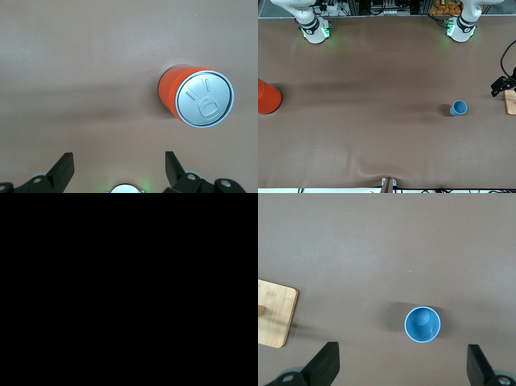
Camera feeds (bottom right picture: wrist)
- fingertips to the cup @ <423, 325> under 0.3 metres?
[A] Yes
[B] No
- [B] No
